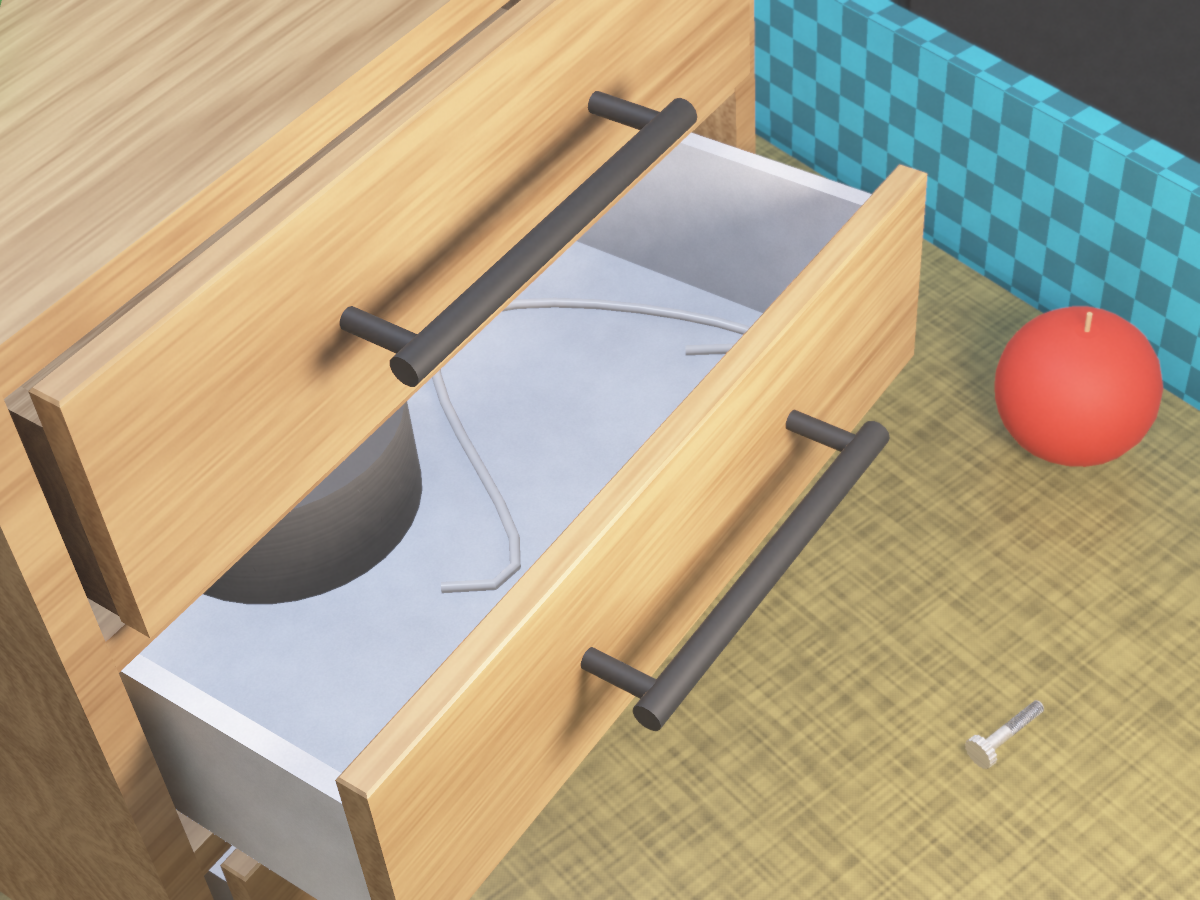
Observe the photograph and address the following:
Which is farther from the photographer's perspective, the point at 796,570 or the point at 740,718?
the point at 796,570

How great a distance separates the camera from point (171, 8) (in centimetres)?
55.4

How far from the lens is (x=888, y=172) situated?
103.2cm

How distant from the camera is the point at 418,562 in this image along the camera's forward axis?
2.244ft

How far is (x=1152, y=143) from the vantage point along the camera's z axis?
2.893 feet

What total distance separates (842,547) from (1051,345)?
0.443ft

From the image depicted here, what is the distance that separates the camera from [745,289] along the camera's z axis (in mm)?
769

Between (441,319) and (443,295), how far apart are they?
5.2 cm

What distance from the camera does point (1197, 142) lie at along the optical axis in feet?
6.91

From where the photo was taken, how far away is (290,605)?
0.67 metres

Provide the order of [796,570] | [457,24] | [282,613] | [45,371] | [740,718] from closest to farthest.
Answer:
[457,24] < [45,371] < [282,613] < [740,718] < [796,570]

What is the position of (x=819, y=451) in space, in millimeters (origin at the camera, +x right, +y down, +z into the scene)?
(85, 1, 697)

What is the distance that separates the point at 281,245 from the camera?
19.82 inches

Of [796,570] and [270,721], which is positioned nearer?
[270,721]

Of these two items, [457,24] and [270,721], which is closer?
[457,24]

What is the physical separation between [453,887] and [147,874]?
0.355 ft

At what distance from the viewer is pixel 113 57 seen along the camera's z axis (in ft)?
1.76

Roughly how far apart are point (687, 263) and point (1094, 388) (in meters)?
0.20

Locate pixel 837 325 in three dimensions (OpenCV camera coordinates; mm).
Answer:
(88, -46, 663)

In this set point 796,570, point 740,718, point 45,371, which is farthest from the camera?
point 796,570

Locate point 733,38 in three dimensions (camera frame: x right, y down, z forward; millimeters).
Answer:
(51, -156, 681)

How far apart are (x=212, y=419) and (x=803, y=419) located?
23.5cm

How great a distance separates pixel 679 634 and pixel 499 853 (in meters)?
0.11
